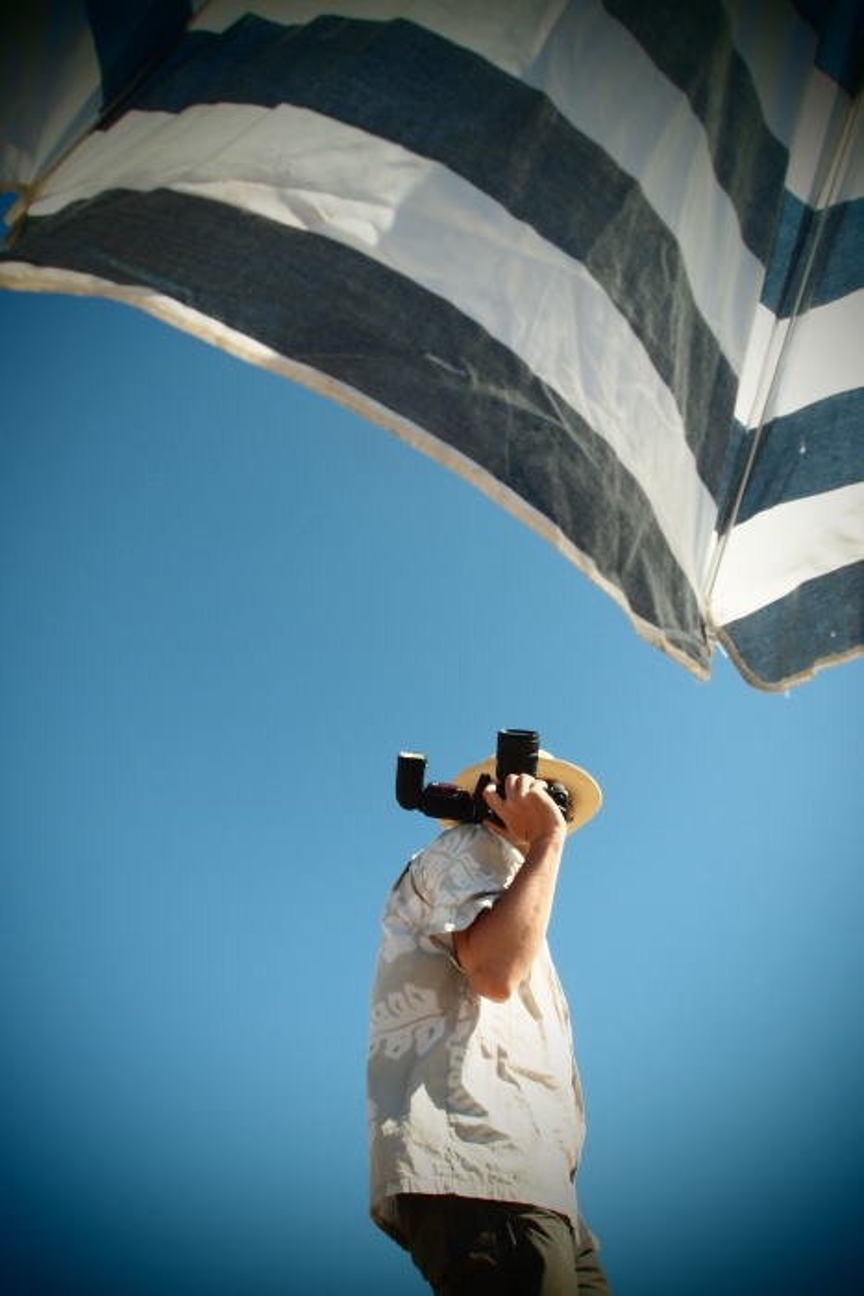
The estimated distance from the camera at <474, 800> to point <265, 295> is 99cm.
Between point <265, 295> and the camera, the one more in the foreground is point <265, 295>.
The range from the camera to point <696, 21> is 114cm.
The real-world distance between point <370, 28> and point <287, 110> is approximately 19cm.
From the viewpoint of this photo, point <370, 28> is 101cm away.
